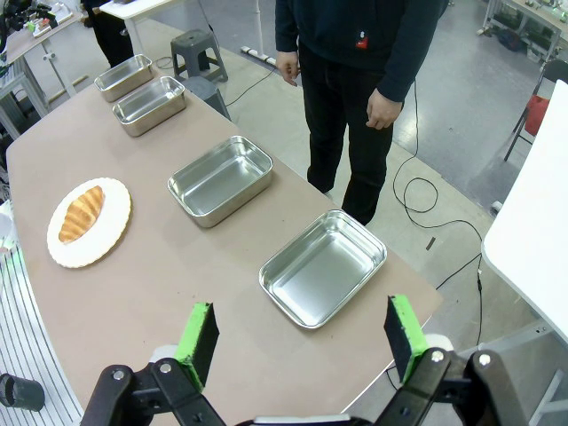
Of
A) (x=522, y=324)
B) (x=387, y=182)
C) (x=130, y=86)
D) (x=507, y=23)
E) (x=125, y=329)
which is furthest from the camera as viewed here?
(x=507, y=23)

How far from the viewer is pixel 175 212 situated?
610mm

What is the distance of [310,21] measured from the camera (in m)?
0.728

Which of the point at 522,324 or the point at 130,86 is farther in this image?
the point at 522,324

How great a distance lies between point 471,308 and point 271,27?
2.988m

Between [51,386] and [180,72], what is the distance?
2495mm

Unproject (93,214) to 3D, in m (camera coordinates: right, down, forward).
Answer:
(-0.400, -0.010, 0.592)

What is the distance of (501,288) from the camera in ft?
4.344

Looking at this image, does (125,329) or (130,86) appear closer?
(125,329)

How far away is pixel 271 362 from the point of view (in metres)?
0.453

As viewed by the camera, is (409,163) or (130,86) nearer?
(130,86)

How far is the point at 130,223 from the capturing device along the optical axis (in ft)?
1.972

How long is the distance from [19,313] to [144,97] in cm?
69.9

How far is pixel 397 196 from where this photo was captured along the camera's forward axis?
165.6 centimetres

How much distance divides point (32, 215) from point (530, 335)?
1.296m

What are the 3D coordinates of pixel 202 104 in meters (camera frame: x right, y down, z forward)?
(-0.214, -0.302, 0.788)

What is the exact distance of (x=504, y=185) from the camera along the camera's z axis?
1.669 metres

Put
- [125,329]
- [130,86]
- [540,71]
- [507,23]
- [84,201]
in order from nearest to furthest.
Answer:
[125,329], [84,201], [130,86], [540,71], [507,23]

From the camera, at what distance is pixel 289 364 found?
0.451 meters

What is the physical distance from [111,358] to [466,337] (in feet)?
4.550

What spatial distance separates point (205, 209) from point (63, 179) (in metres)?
0.431

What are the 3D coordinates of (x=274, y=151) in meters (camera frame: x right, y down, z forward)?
(-0.061, -0.416, 1.934)

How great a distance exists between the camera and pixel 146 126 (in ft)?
2.402
